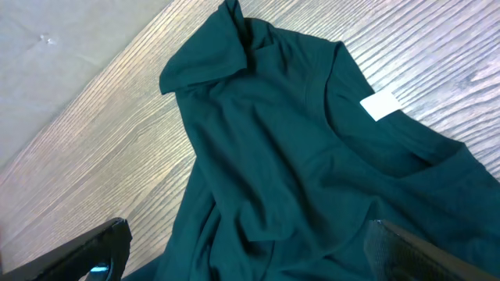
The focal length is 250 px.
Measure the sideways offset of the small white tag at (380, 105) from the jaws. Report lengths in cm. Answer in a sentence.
The horizontal offset in the image from the tool tip to the small white tag at (380, 105) is 14.9 centimeters right.
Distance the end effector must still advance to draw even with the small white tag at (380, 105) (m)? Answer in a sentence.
In the pointing direction, the distance still to close between the jaws and the small white tag at (380, 105) is 0.206 meters.
